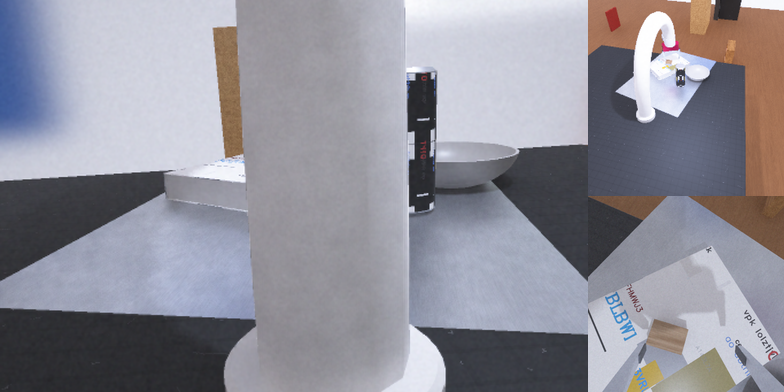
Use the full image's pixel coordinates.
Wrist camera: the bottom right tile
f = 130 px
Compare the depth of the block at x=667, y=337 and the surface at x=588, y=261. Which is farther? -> the surface at x=588, y=261
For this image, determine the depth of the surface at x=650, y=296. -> about 15.4 cm
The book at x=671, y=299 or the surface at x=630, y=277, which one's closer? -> the book at x=671, y=299
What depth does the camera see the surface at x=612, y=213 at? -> about 20.8 cm
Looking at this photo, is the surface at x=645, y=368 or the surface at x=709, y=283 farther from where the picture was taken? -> the surface at x=709, y=283
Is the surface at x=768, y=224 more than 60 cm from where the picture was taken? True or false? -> true
